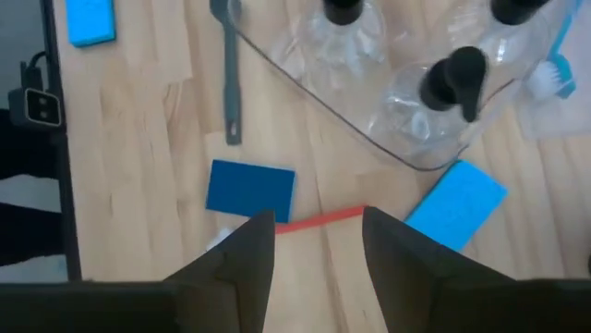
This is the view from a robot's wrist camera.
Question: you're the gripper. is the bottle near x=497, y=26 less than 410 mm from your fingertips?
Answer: Yep.

